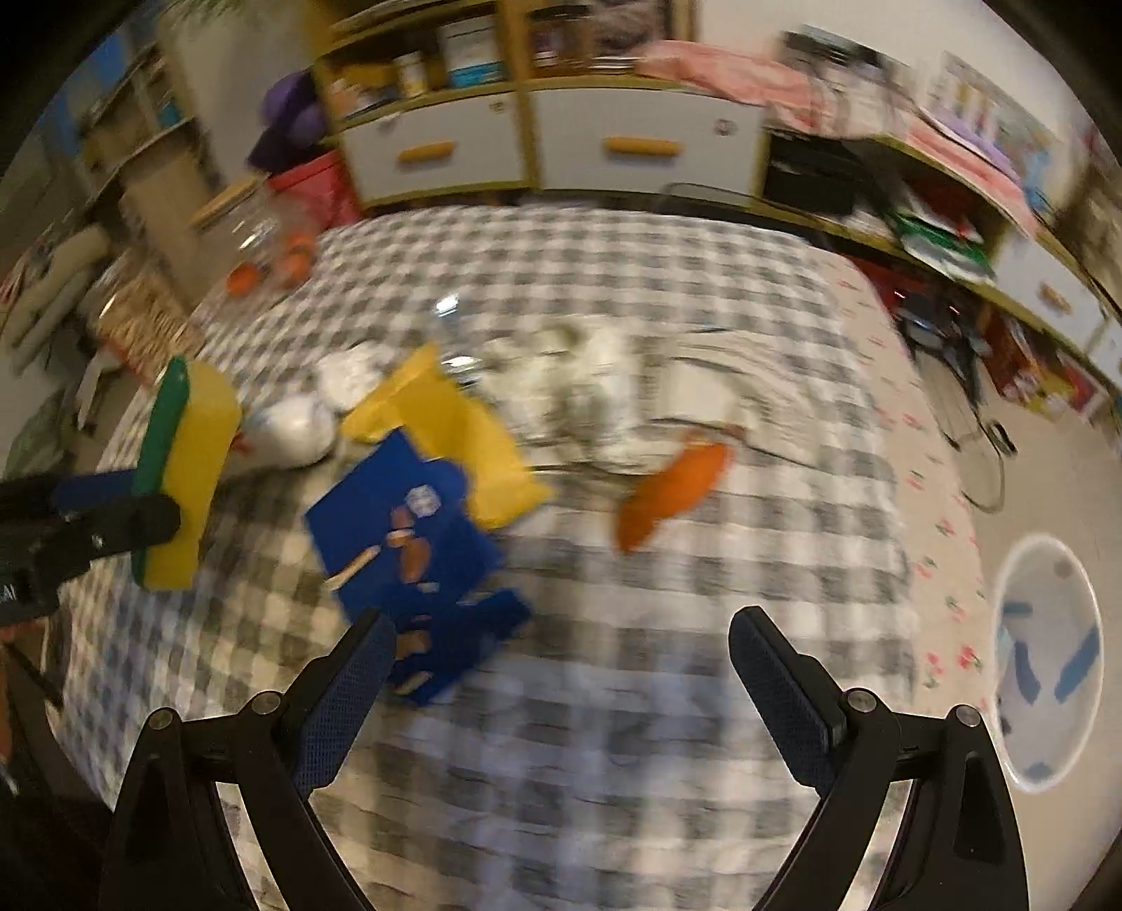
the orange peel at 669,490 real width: 2 centimetres
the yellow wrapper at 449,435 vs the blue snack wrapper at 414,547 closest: The blue snack wrapper
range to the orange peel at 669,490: 17 centimetres
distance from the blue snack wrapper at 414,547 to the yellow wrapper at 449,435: 5 centimetres
